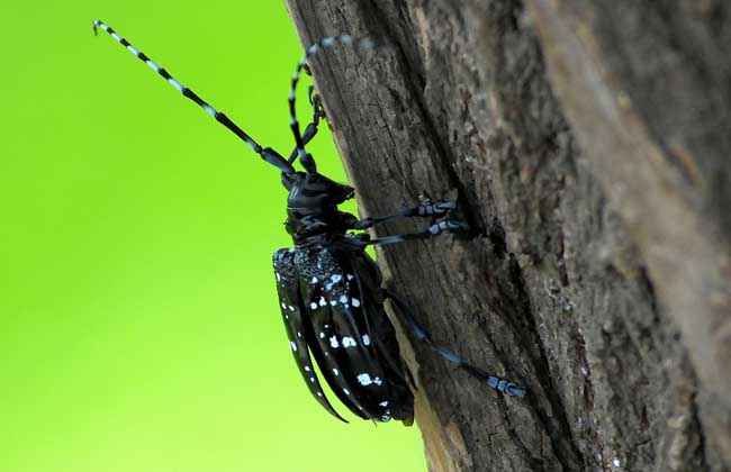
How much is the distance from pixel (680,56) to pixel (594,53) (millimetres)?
6 mm

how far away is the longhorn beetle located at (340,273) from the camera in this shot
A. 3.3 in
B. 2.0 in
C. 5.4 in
C. 5.4 in

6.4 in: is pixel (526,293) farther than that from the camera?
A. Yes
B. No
B. No

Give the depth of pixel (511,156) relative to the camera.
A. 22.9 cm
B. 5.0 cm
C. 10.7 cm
C. 10.7 cm

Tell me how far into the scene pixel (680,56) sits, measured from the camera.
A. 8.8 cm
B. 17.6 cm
A. 8.8 cm

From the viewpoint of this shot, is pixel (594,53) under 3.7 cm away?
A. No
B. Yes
A. No

